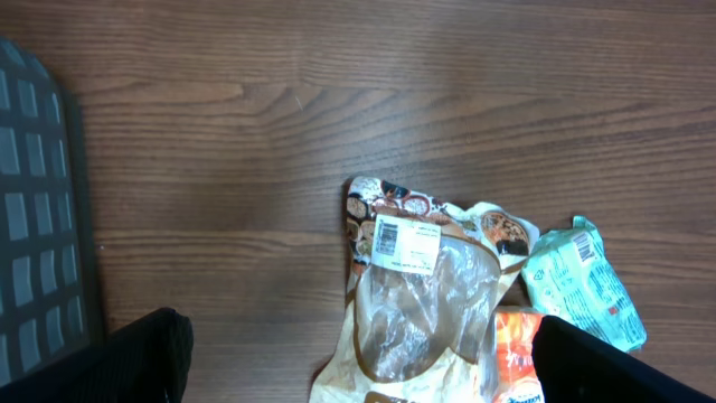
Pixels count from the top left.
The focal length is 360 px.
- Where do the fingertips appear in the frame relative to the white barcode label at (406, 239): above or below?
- below
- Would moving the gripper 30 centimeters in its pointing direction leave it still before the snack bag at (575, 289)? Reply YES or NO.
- NO
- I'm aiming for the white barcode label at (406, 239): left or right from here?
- right
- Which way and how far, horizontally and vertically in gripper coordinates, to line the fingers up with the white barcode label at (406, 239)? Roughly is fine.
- 4 centimeters right, 7 centimeters down
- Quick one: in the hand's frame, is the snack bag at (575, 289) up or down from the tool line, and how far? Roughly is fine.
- 13 centimeters down
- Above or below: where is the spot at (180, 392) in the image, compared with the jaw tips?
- below
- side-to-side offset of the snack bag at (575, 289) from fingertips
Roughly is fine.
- 19 centimeters right
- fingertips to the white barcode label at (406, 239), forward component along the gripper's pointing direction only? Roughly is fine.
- approximately 16 centimeters
